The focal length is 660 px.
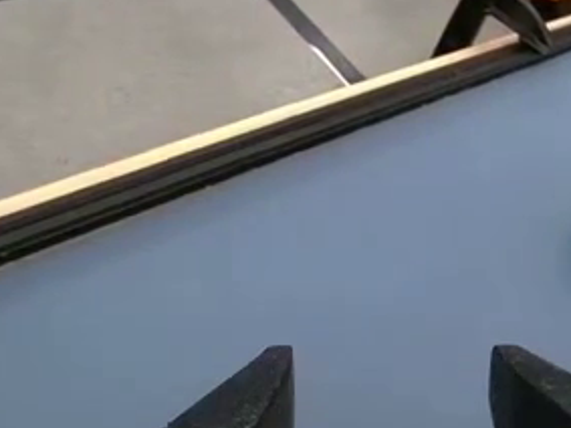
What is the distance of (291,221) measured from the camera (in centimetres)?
46.7

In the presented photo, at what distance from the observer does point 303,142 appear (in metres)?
0.508

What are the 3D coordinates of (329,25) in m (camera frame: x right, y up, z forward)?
(0.145, 0.594, 2.114)

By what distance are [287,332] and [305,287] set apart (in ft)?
0.120

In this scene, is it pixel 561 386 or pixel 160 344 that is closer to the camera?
pixel 561 386

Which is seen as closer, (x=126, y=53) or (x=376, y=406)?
(x=376, y=406)

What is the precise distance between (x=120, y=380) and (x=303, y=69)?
5.446 feet

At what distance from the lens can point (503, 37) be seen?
64.2 cm

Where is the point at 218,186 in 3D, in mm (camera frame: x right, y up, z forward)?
(-46, 19, 473)

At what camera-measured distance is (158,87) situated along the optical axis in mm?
1777

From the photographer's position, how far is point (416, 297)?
1.463 ft

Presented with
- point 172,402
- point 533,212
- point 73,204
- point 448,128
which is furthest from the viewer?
point 448,128

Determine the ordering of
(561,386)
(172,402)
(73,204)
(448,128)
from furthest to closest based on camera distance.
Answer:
(448,128), (73,204), (172,402), (561,386)

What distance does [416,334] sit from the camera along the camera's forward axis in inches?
16.85

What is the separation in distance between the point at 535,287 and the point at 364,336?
0.147 m

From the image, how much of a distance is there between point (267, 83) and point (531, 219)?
1427 mm

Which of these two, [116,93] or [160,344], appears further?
[116,93]

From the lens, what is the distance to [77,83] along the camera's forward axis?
172.9 cm

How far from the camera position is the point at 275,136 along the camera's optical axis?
0.502 m

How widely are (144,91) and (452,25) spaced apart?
1.207 m

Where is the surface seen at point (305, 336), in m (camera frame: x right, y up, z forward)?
(0.013, -0.078, 0.412)

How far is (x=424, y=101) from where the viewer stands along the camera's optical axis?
0.575 meters

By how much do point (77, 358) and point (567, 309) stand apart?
0.339 metres
